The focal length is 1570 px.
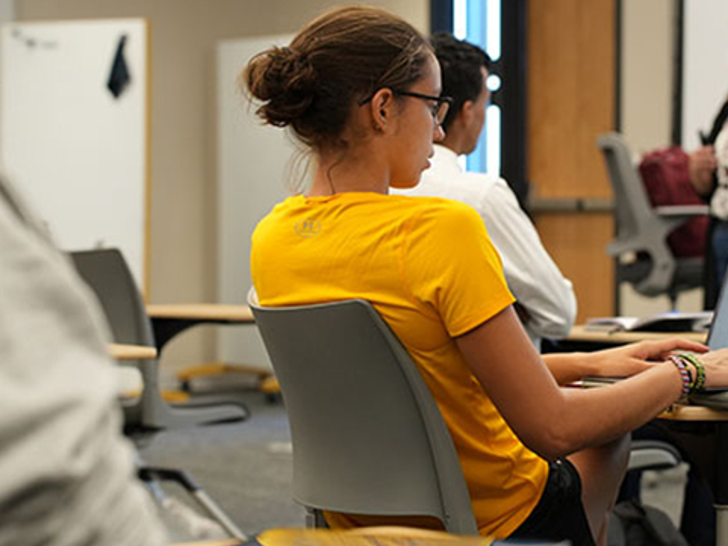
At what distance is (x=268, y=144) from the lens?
28.0ft

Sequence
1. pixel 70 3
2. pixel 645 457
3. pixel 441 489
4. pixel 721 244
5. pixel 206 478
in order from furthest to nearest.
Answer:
pixel 70 3
pixel 206 478
pixel 721 244
pixel 645 457
pixel 441 489

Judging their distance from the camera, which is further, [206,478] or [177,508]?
[206,478]

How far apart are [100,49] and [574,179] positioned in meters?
2.57

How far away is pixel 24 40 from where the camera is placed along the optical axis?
8.36m

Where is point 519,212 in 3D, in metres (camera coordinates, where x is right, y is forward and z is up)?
(0.29, 2.91, 0.11)

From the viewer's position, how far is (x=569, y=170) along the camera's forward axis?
7841 mm

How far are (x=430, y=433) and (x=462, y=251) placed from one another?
0.25 m

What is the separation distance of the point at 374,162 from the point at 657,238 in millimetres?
4109

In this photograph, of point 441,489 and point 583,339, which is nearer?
point 441,489

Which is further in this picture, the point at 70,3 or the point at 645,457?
the point at 70,3

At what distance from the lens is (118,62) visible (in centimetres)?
826

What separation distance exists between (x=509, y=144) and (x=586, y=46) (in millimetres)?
665

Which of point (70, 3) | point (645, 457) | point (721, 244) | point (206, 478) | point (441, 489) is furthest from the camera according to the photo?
point (70, 3)

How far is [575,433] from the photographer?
198 cm

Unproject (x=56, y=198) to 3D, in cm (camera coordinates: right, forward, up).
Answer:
(-162, 837, 39)

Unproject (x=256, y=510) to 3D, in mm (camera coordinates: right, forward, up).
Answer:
(-359, 5312, -796)

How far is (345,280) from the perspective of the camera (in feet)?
6.91

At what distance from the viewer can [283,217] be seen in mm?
2246

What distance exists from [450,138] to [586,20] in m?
4.73

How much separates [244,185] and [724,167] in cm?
419

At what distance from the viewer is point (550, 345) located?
10.8 feet

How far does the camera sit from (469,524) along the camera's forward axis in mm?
2072
